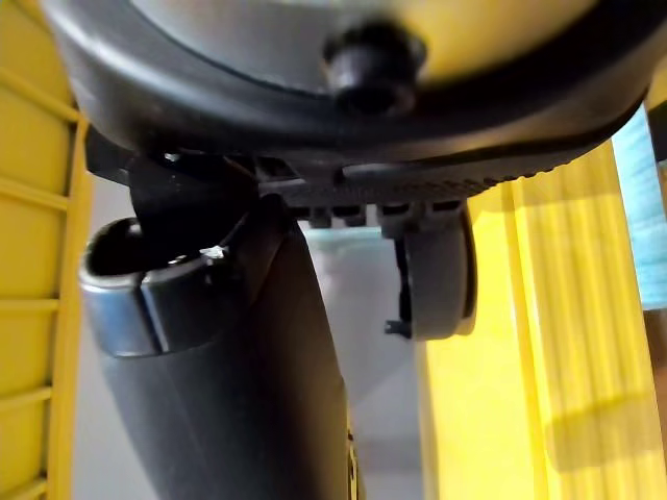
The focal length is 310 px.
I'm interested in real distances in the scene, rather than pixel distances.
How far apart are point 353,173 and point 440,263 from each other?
0.085 meters

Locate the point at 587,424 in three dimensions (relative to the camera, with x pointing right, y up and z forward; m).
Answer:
(0.081, -0.055, 0.104)

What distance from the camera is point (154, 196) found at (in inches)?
2.68

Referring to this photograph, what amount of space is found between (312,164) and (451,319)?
118 mm

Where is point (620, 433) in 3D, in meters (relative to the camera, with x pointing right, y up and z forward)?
(0.092, -0.058, 0.102)

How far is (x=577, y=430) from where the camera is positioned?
0.341ft

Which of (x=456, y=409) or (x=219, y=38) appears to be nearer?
(x=219, y=38)

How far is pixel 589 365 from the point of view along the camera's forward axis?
104 mm

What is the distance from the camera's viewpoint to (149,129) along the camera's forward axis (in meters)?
0.063

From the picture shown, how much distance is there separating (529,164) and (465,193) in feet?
0.059

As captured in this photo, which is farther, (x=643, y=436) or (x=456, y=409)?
(x=456, y=409)

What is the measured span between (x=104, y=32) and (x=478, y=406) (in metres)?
0.175

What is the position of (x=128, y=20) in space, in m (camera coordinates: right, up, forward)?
(-0.036, 0.040, 0.053)

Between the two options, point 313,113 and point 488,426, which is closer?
point 313,113

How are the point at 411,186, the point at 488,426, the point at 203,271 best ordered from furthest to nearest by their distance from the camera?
the point at 488,426
the point at 411,186
the point at 203,271

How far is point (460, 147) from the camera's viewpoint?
2.43 inches

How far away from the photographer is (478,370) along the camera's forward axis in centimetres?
14.4

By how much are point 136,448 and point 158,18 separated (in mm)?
80

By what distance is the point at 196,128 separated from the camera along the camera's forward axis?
6.1 centimetres

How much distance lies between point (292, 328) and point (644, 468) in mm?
127

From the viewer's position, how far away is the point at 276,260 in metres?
0.069

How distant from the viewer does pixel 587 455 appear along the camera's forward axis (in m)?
0.103

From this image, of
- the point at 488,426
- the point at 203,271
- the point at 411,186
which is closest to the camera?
the point at 203,271
